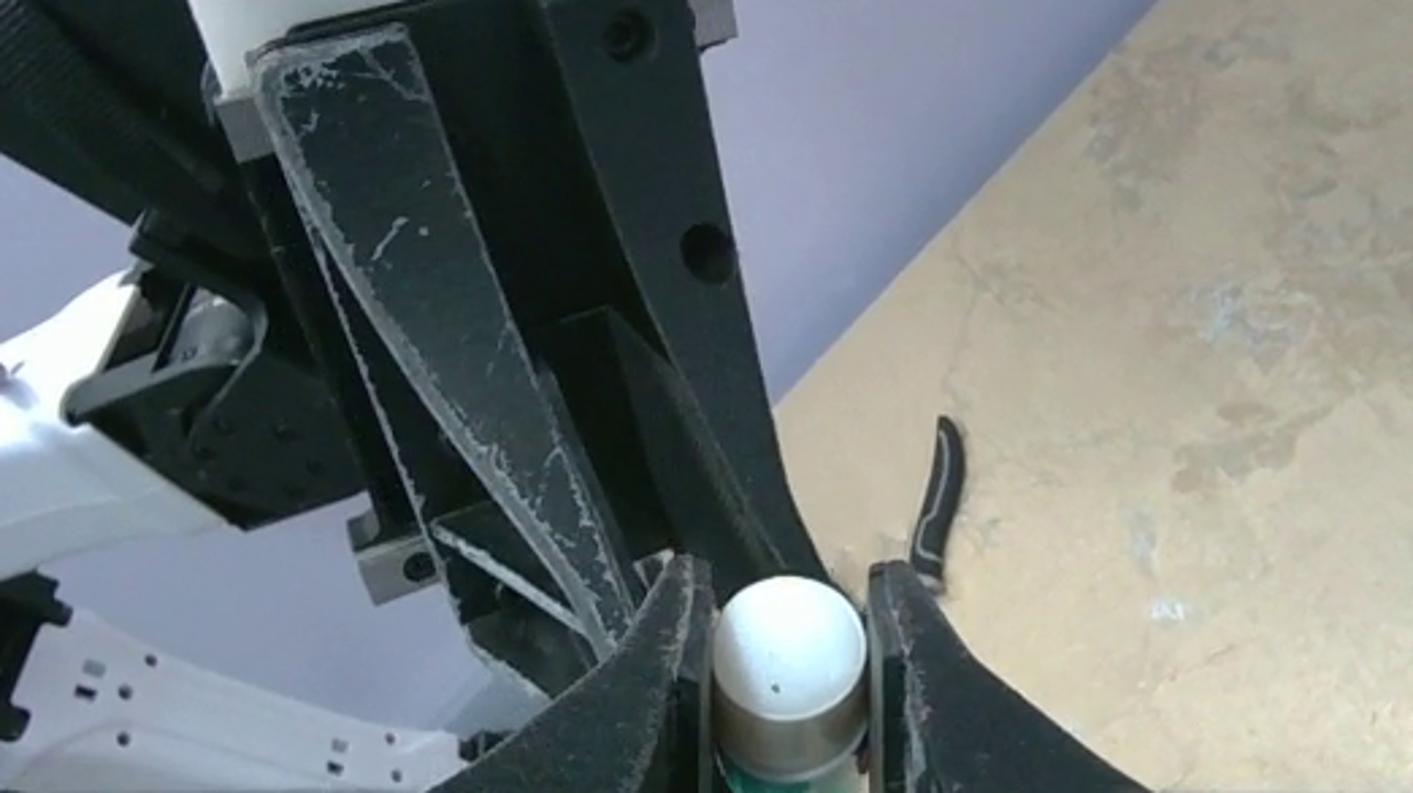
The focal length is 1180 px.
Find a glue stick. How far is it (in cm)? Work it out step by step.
Location: (791, 631)
Edge pixels: (721, 755), (856, 755)
Size in pixels = 856 - 721 = 135 px
True size ≈ 1.5 cm
Depth = focal length × true size / size in pixels = 1180 × 1.5 / 135 = 13.1 cm
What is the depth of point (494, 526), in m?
0.188
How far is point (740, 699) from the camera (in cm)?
12.8
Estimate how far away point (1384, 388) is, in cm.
48.6
